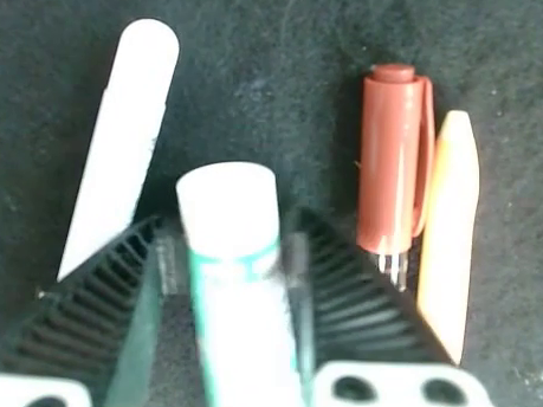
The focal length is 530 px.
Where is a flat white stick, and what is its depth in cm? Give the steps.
Location: (121, 141)
Edge pixels: (90, 145), (150, 160)
Size in pixels = √((150 − 90)² + (160 − 145)²) = 62 px
Real size ≈ 1.3 cm
Distance = focal length × real size ÷ size in pixels = 530 × 1.3 ÷ 62 = 11.1 cm
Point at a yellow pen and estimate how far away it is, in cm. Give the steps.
Location: (448, 224)
Edge pixels: (423, 233), (473, 238)
Size in pixels = √((473 − 423)² + (238 − 233)²) = 50 px
Real size ≈ 1.2 cm
Distance = focal length × real size ÷ size in pixels = 530 × 1.2 ÷ 50 = 12.7 cm
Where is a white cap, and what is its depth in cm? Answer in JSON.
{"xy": [230, 212], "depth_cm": 11.0}
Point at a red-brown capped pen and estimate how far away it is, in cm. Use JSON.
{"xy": [392, 160], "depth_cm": 11.8}
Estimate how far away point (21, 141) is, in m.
0.117
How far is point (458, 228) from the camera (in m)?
0.126
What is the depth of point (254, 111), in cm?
12.1
